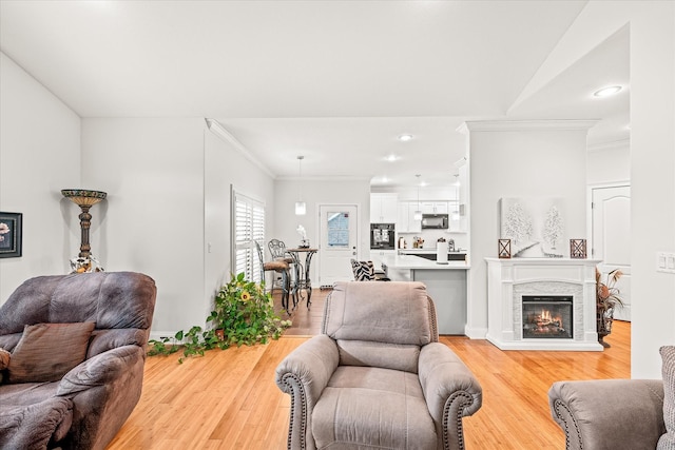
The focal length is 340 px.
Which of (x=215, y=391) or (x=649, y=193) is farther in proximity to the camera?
(x=215, y=391)

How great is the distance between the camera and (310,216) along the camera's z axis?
7801mm

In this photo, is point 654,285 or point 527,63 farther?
point 527,63

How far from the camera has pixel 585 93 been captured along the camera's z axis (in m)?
3.33

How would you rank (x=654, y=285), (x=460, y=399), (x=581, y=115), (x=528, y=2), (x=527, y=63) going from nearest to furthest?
(x=460, y=399)
(x=654, y=285)
(x=528, y=2)
(x=527, y=63)
(x=581, y=115)

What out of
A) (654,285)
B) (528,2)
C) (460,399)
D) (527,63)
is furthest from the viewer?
(527,63)

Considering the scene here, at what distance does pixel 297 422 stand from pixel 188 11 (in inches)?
116

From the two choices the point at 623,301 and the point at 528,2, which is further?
the point at 623,301

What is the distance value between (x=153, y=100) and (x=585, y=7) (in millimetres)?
3961

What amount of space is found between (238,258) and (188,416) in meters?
2.91

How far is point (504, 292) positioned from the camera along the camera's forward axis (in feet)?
12.6

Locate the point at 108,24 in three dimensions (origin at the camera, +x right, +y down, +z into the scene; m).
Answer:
(-1.84, -1.61, 2.74)

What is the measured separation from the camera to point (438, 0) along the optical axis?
2.55 metres

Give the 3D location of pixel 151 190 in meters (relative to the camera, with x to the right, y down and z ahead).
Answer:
(-2.12, -0.40, 3.90)

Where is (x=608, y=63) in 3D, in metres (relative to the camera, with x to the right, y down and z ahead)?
(2.21, -1.32, 2.79)

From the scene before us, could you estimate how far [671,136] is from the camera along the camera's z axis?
190cm

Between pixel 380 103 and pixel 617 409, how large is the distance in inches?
124

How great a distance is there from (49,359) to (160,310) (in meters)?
1.92

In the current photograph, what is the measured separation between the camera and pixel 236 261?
16.5ft

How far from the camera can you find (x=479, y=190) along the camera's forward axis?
13.5ft

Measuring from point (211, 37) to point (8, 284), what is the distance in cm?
277

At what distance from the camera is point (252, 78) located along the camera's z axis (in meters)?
3.34

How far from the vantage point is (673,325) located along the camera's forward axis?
6.25ft
